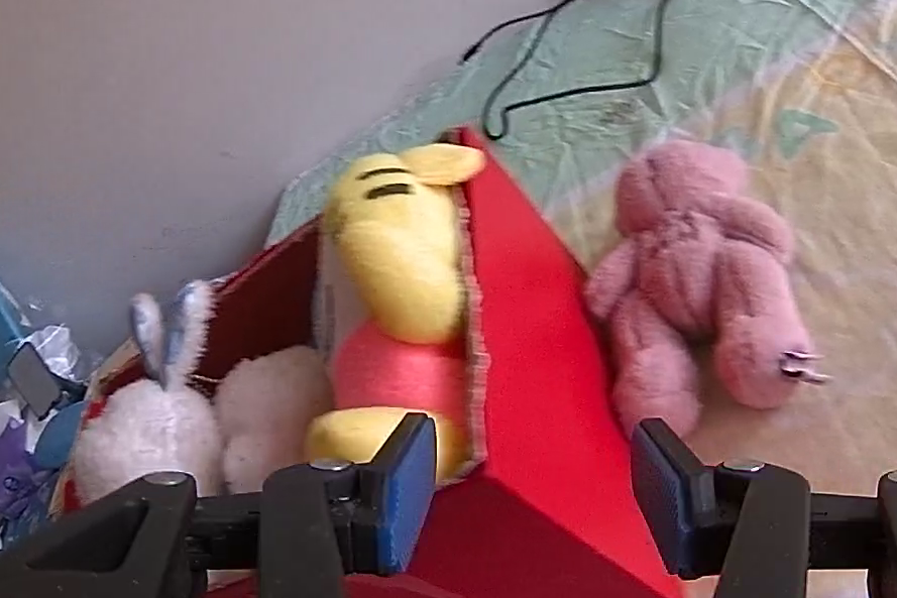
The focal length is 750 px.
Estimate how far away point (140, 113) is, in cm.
75.1
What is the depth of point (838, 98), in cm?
39.9
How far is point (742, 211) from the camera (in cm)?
33.5
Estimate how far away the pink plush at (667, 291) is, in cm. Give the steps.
True size: about 9.5 cm
Endpoints: (592, 312), (791, 257)
Apparent size = sqrt((791 - 592)^2 + (312 - 257)^2) = 206 px
Distance = focal length * true size / apparent size = 750 * 9.5 / 206 = 34.6 cm
